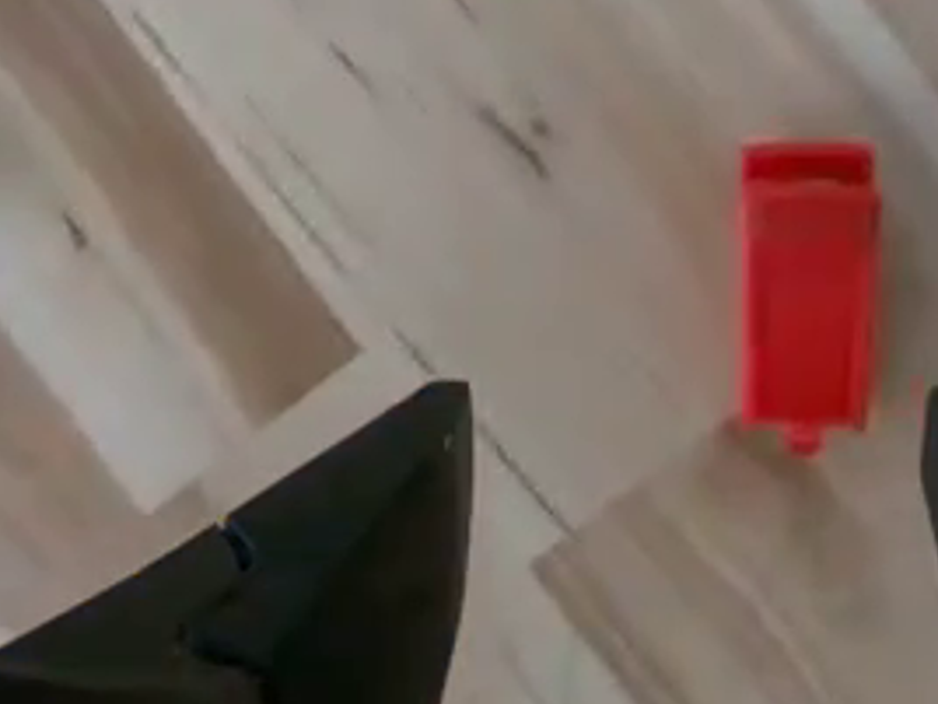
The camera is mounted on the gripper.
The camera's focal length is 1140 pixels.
Question: Which direction must the red stapler located at (x=810, y=285) be moved, horizontally, to be centred in the photograph?
Answer: Left.

Question: Is the red stapler located at (x=810, y=285) narrow enough to go between the gripper's fingers at their full opening of 28 millimetres?
Answer: Yes.

